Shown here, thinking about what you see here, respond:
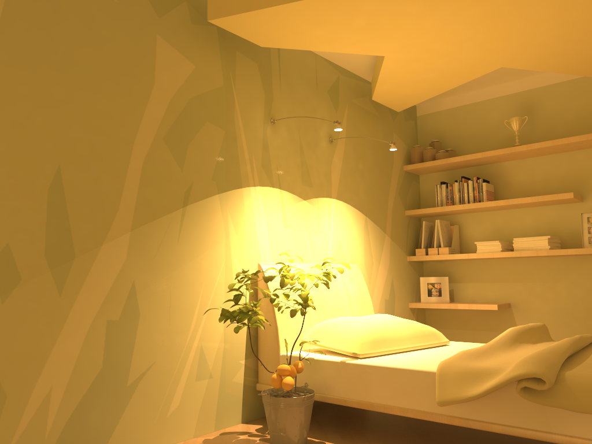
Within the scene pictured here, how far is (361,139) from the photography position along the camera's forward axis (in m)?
4.05

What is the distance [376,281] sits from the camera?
4041 millimetres

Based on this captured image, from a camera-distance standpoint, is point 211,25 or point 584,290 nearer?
point 211,25

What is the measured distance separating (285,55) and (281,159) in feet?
2.36

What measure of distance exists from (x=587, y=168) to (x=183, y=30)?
3072 mm

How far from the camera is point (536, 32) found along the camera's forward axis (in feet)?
9.47

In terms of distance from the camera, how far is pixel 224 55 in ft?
9.78

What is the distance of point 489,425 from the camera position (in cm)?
206

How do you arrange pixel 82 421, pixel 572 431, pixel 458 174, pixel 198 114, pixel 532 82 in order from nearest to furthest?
pixel 572 431
pixel 82 421
pixel 198 114
pixel 532 82
pixel 458 174

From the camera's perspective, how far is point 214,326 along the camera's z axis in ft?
9.05

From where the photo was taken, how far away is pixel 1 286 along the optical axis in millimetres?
1977

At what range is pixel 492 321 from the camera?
4.23 meters

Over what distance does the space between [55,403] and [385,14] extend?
2395 mm

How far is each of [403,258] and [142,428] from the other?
268cm

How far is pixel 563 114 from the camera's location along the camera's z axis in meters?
4.00

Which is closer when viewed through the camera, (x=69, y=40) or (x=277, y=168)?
(x=69, y=40)

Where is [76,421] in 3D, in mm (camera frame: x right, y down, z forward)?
(-921, 838, 2152)

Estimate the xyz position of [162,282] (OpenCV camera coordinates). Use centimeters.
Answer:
(-66, 30, 253)

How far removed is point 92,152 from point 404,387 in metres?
1.76

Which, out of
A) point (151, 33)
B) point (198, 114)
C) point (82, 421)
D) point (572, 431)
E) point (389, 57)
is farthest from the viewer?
point (389, 57)

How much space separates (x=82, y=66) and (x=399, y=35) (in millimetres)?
1690

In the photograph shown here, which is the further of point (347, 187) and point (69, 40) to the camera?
point (347, 187)

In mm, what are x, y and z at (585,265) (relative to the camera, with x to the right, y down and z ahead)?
(2159, 321, 3818)
